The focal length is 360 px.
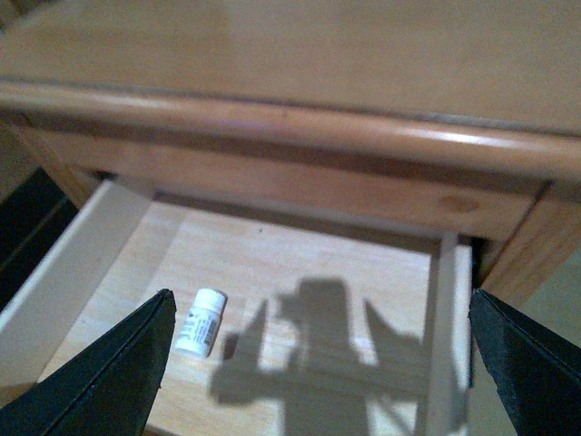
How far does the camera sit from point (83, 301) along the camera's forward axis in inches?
13.55

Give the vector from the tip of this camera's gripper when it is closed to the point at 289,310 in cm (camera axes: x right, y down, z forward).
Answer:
(-0.9, 5.8, 23.2)

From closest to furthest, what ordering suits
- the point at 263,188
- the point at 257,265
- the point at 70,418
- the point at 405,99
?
the point at 70,418, the point at 405,99, the point at 263,188, the point at 257,265

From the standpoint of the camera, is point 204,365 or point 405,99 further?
point 204,365

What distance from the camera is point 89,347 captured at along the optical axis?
0.076 meters

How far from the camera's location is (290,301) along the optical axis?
33.7 centimetres

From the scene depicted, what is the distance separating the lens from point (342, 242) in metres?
0.364

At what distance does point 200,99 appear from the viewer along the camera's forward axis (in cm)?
19.7

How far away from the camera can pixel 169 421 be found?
0.939ft

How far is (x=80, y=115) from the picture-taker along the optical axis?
0.748 ft

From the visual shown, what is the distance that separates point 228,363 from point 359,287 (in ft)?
0.444

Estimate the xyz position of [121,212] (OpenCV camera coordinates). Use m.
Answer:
(-0.175, -0.011, 0.371)

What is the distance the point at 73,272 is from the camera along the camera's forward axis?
0.326m

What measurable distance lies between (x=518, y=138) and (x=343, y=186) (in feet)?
0.324

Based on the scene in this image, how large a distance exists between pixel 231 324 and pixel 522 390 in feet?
0.900

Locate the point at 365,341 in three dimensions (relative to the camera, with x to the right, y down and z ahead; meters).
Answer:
(0.064, 0.103, 0.309)

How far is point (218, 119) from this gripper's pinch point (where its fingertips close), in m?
0.129

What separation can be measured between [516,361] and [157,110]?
0.653 feet

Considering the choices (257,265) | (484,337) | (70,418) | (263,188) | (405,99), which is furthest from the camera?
(257,265)

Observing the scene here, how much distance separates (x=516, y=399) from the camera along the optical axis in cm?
8.3

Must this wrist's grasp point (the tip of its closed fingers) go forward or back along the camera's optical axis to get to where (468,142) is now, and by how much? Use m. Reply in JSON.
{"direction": "forward", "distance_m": 0.062}

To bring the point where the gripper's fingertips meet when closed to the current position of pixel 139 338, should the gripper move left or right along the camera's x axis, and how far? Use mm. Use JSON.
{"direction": "left", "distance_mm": 42}

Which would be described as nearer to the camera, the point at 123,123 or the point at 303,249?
the point at 123,123

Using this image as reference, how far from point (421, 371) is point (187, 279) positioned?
0.227 metres

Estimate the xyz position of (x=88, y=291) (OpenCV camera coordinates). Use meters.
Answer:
(-0.196, 0.067, 0.348)

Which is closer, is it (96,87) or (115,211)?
(96,87)
